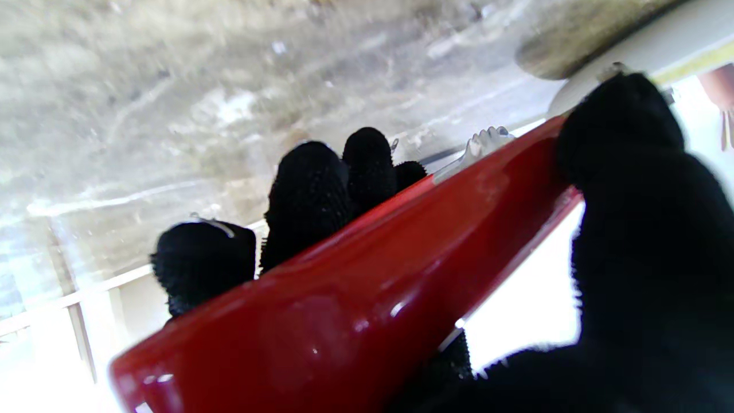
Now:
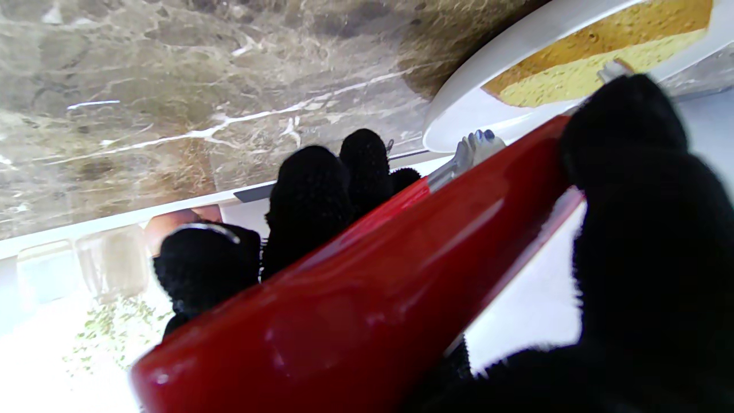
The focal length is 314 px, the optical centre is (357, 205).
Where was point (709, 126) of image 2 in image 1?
out of view
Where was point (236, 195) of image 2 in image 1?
hidden
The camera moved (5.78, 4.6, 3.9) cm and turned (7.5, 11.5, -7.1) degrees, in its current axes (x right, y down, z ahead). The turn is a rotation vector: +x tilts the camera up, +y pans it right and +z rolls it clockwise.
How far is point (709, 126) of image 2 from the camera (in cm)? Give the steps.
In image 1: out of view, so can't triangulate
Estimated depth: about 75.2 cm
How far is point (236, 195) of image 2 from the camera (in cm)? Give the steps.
In image 1: hidden, so can't triangulate
Estimated depth: about 44.3 cm
